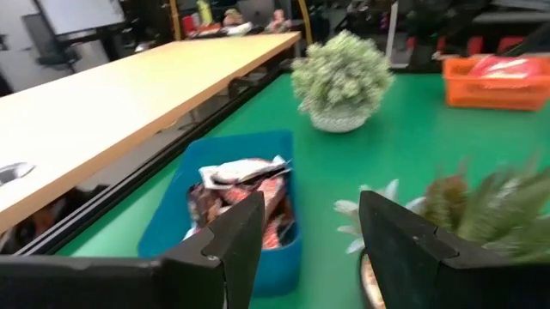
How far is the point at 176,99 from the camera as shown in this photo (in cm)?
64.9

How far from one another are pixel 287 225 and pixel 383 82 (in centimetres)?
25.6

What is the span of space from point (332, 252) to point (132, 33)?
2732 millimetres

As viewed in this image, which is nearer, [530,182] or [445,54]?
[530,182]

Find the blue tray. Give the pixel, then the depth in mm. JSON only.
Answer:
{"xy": [176, 206], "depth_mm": 271}

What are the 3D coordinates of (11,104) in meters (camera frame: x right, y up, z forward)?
(-0.776, 0.156, 0.805)

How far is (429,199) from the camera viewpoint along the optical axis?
0.176 m

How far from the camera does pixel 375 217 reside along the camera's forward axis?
0.089 meters

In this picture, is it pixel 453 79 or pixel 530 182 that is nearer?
pixel 530 182

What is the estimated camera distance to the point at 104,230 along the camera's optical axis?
329 millimetres

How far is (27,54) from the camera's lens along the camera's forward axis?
3056 mm

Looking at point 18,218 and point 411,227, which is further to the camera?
point 18,218

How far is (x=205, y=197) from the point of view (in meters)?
0.285

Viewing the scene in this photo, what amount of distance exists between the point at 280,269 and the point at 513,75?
498 millimetres

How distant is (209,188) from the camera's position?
0.303 m

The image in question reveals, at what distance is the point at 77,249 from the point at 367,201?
0.341m

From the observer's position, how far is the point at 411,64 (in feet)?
2.156

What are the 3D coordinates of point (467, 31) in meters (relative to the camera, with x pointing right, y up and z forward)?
(0.583, 0.387, 0.842)
